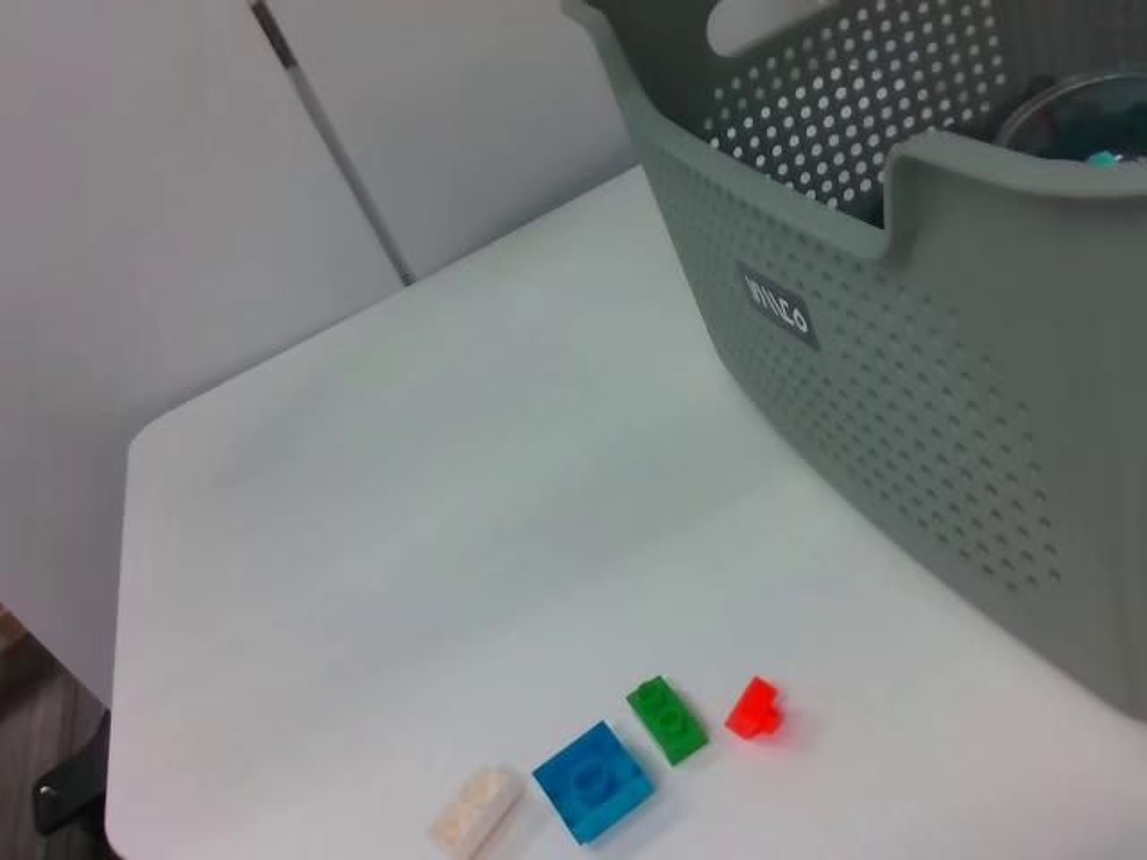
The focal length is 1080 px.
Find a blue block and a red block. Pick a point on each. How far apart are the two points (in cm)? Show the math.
Blue block: at (594, 780), depth ~ 37.6 cm
Red block: at (755, 710), depth ~ 36.9 cm
Offset in the image plane ~ 6.0 cm
Depth offset = 37.6 - 36.9 = 0.7 cm
Distance = sqrt(offset in the image plane**2 + depth offset**2) = sqrt(6.0**2 + 0.7**2) = 6.0 cm
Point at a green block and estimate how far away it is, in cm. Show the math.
Pixel: (667, 719)
Edges: (649, 731), (687, 705)
Apparent span = sqrt((687 - 649)**2 + (731 - 705)**2) = 46 px
Physical span ~ 1.6 cm
Distance from the camera = focal length * physical span / apparent span = 1080 * 1.6 / 46 = 37.6 cm
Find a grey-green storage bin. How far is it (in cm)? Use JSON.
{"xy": [895, 357], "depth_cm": 31.7}
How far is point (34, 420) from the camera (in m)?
0.76
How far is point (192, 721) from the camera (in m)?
0.50
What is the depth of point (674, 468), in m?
0.51
